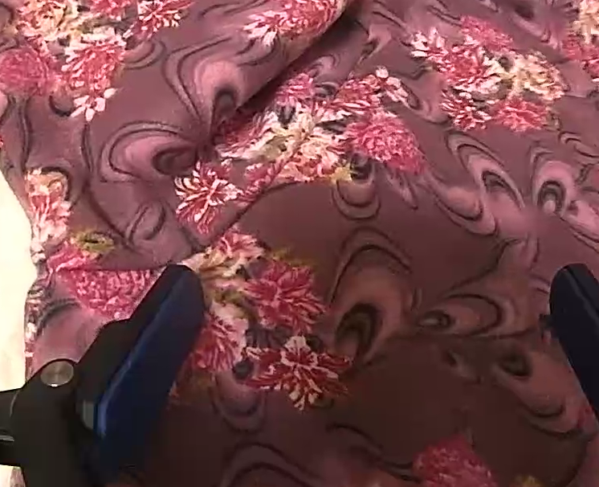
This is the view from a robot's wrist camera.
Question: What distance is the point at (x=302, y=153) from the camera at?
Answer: Roughly 14.3 cm

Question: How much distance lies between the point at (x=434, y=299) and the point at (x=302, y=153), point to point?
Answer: Roughly 5.6 cm

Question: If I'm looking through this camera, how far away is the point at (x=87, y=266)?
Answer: Roughly 11.7 cm

